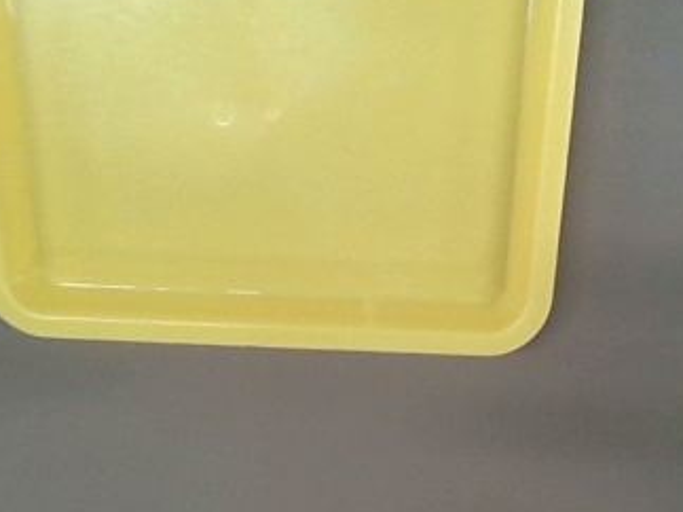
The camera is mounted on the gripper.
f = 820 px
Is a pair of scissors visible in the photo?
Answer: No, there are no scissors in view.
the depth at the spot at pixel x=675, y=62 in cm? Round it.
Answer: The estimated depth of the spot at pixel x=675, y=62 from the camera is 47 cm.
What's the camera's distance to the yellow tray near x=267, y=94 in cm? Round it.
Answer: Measured from the camera, the yellow tray near x=267, y=94 is 49 cm away.
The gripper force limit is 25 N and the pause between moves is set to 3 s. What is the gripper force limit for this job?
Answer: 25 N
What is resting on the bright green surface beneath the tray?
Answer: The surface is grey, not green.
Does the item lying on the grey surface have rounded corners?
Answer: Yes, its visible corners are rounded.
